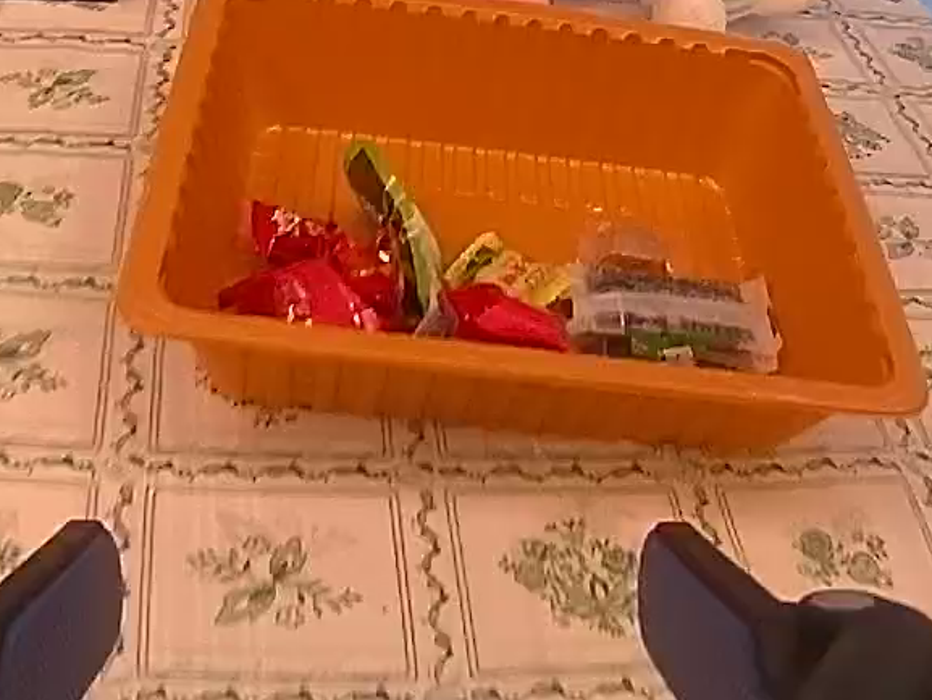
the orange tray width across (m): 0.28
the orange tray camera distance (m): 0.54
